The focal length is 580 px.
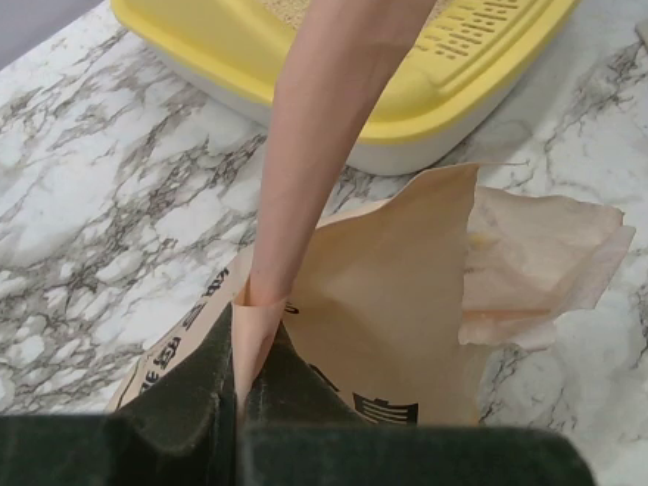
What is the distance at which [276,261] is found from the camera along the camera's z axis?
92 mm

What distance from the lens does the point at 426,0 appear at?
3.19 inches

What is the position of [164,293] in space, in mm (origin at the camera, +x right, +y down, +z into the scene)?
(-121, 38, 427)

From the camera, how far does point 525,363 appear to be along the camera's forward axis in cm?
35.9

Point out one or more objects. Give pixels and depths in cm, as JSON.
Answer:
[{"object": "bag", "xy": [392, 298], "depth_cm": 14.8}]

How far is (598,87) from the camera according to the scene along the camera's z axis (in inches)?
18.23

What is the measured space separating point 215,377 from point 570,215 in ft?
0.617

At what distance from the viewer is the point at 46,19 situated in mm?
637

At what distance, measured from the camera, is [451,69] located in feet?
1.208

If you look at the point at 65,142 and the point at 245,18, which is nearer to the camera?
the point at 245,18

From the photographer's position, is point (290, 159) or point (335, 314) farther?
point (335, 314)

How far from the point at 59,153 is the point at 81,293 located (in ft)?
0.542

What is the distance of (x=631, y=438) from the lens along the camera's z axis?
329 millimetres

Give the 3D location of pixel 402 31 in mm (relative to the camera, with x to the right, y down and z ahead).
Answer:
(11, -29, 81)

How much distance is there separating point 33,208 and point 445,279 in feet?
1.495

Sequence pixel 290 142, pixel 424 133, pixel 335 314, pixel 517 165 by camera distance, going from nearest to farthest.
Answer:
1. pixel 290 142
2. pixel 335 314
3. pixel 424 133
4. pixel 517 165

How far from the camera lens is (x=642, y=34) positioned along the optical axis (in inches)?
18.80

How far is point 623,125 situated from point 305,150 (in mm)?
426
